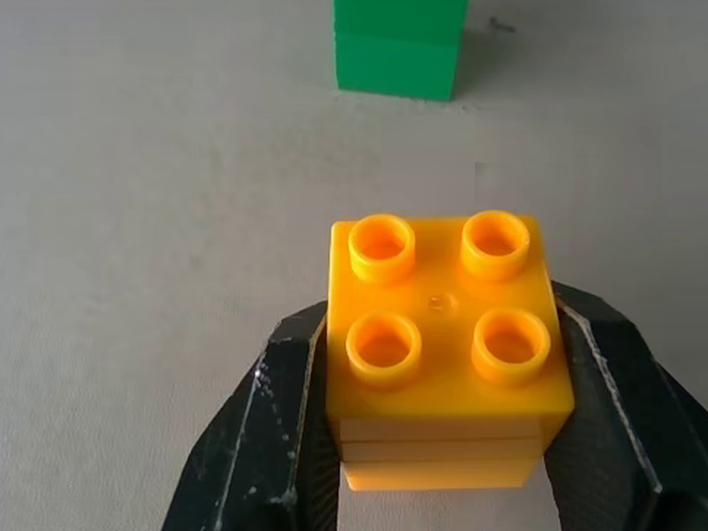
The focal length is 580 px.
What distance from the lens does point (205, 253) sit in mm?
123

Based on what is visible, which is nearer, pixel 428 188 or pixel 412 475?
pixel 412 475

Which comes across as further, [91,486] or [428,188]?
[428,188]

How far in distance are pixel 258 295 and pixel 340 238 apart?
0.87 inches

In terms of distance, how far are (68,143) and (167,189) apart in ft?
0.096

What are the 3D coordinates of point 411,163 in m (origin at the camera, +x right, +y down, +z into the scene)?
(0.013, -0.024, 0.134)

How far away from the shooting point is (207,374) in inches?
4.10

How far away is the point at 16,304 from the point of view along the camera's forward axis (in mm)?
120

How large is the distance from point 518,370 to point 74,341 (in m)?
0.087

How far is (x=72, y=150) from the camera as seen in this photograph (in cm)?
14.0

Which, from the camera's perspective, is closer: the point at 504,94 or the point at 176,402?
the point at 176,402

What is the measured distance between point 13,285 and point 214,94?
2.54 inches

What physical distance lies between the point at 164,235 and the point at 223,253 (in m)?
0.016

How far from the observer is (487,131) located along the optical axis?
0.141 metres

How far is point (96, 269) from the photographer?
0.124 meters

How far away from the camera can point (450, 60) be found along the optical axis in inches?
5.52

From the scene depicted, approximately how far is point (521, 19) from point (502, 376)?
0.122 m

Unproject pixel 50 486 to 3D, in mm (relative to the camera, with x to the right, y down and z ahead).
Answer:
(-53, 39, 102)

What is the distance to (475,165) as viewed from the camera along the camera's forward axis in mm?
133

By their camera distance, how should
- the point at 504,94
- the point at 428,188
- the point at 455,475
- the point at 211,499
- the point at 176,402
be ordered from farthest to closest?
the point at 504,94 → the point at 428,188 → the point at 176,402 → the point at 455,475 → the point at 211,499

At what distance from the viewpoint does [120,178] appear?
0.136m

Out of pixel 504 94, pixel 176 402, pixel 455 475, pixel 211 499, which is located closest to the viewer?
pixel 211 499

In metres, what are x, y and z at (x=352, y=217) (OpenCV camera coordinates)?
(0.000, -0.010, 0.121)
